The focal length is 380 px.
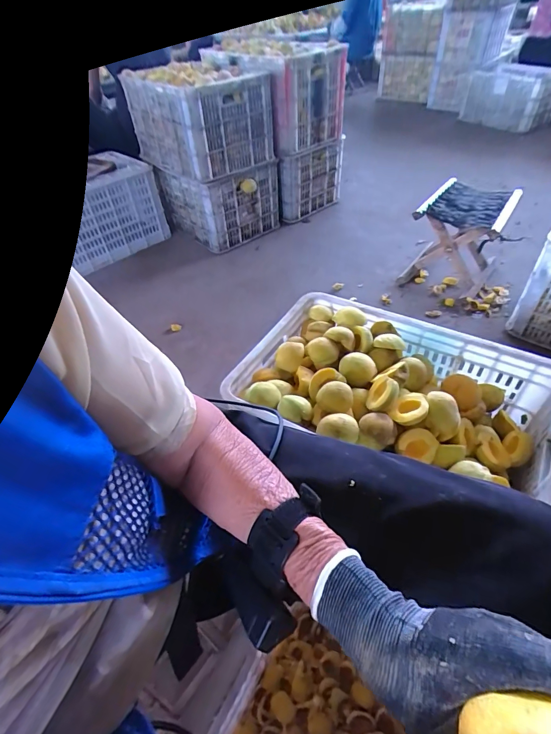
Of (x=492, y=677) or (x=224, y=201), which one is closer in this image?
(x=492, y=677)

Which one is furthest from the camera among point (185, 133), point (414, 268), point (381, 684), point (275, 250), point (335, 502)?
point (275, 250)

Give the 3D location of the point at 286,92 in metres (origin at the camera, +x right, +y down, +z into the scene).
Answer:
(0.034, -0.878, 1.215)

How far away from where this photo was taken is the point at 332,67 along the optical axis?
3.980 feet

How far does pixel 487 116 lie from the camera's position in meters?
2.25

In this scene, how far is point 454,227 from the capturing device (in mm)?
1139

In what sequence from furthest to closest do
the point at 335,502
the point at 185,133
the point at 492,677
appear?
the point at 185,133 → the point at 335,502 → the point at 492,677

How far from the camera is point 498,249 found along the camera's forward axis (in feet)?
4.29

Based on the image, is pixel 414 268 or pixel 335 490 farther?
pixel 414 268

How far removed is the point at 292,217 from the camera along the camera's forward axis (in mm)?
1582

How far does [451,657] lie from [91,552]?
19.6cm

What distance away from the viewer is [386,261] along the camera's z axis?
1434 millimetres

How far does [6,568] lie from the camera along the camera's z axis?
6.95 inches

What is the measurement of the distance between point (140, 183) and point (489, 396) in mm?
1338

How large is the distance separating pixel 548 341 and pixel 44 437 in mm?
1244

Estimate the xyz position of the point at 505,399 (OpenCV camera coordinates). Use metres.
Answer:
(0.457, 0.065, 0.756)

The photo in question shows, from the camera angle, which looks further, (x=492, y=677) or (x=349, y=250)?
(x=349, y=250)

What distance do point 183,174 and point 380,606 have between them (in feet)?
4.62

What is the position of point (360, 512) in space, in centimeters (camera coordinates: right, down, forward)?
(7.8, 13.3, 34.8)

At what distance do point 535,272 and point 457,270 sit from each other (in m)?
0.28

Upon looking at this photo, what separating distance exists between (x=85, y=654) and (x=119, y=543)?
8.5 cm

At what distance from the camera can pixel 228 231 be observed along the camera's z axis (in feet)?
4.64

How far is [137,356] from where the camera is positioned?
25.5 centimetres
